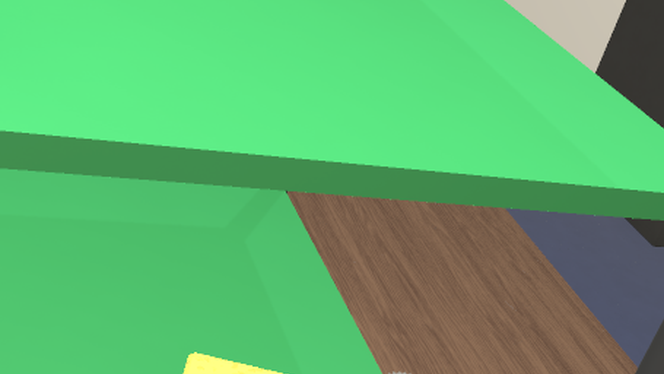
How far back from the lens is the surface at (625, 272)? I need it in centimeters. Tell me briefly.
266.2 centimetres.
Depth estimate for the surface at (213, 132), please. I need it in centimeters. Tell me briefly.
It's roughly 23.8 centimetres from the lens.
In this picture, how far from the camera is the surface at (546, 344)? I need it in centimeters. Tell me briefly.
The surface at (546, 344) sits about 99.7 centimetres away.
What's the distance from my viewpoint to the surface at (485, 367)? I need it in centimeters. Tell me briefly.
I'd estimate 93.0 centimetres.
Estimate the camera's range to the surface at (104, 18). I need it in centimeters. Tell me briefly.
28.5 centimetres or so.
